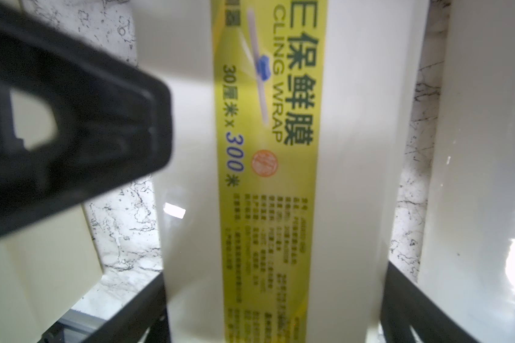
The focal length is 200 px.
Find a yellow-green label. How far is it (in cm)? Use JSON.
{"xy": [269, 14], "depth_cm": 5.4}
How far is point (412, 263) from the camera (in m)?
0.161
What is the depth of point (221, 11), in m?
0.056
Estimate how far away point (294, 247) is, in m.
0.069
